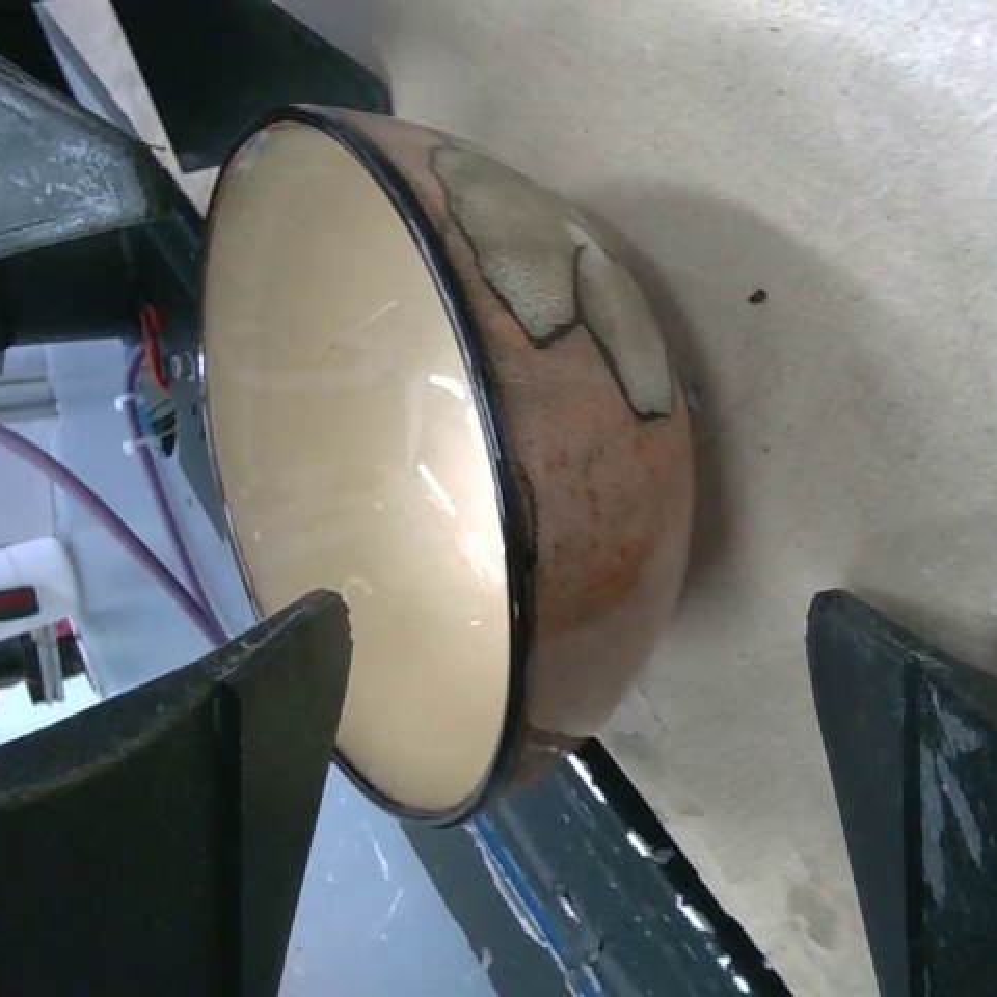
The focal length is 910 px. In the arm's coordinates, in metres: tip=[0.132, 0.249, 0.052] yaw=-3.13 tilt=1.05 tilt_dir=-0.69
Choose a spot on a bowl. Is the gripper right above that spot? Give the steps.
Bowl: pixel (445, 406)
Spot straight below the gripper: (755, 552)
Offset right in the picture ~ -0.079 m
Offset up in the picture ~ 0.019 m
Picture right, in the arm's axes = (cos(yaw), sin(yaw)) = (cos(-3.13), sin(-3.13)) = (-1.000, -0.012)
Picture up, in the arm's axes = (-sin(yaw), cos(yaw)) = (0.012, -1.000)
Move = offset right * picture right + offset up * picture up = -0.079 * (-1.000, -0.012) + 0.019 * (0.012, -1.000) = (0.079, -0.018) m
Target = tip + move = (0.132, 0.249) + (0.079, -0.018) = (0.211, 0.231) m
Length of the move = sqrt(0.079**2 + (-0.018)**2) = 0.081 m
Lined up (within 0.02 m)? 0.081 >= 0.02, so no
